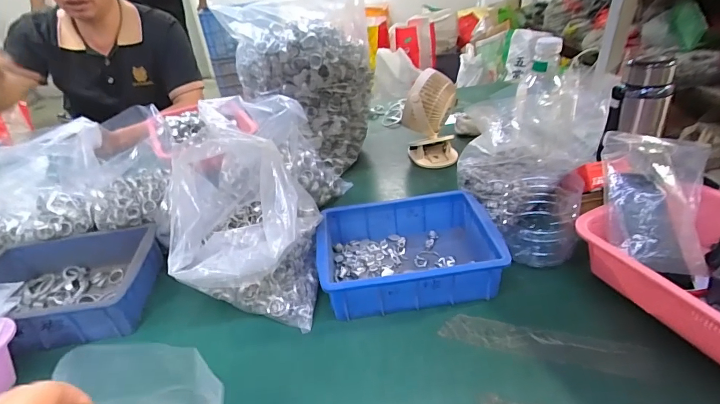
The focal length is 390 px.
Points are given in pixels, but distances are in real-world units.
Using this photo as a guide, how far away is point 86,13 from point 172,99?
271mm

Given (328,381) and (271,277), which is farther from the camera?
(271,277)

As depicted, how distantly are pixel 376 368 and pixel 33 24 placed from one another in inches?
48.86

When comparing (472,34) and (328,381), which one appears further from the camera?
(472,34)

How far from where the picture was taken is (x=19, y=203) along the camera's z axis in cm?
69.1

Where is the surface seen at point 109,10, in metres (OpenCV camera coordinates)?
(-0.660, -0.505, 1.036)

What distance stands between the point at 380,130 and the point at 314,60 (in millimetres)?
302

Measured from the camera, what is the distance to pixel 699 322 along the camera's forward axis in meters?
0.408

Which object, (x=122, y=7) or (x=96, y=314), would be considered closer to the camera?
(x=96, y=314)

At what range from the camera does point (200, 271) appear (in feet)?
1.522

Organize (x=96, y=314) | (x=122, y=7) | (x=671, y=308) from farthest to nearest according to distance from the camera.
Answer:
(x=122, y=7) > (x=96, y=314) > (x=671, y=308)

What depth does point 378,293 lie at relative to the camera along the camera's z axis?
19.83 inches

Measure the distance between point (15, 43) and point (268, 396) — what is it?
1.201 metres

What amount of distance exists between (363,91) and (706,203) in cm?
64.8

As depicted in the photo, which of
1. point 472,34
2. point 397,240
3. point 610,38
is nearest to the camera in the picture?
point 397,240

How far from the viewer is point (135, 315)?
54.0 cm

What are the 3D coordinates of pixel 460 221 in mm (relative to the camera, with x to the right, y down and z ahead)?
(159, 30, 626)

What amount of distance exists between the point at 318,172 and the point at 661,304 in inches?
20.83

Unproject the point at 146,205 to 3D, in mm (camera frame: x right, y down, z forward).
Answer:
(-344, 6, 632)

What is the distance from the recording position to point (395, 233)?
0.641 m

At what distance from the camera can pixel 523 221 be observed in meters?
0.622

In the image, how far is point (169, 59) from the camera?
1.113 metres

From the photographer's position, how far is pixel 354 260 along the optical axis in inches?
23.74
